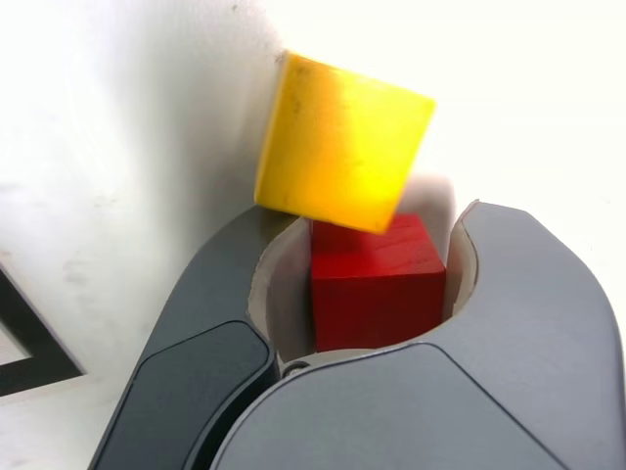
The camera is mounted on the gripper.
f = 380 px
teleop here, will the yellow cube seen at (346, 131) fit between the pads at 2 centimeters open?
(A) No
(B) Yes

A

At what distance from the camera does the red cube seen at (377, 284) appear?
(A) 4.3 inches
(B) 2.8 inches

A

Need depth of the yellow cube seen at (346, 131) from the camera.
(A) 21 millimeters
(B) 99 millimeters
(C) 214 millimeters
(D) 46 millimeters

B

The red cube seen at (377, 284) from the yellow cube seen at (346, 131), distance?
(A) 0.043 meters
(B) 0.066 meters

A

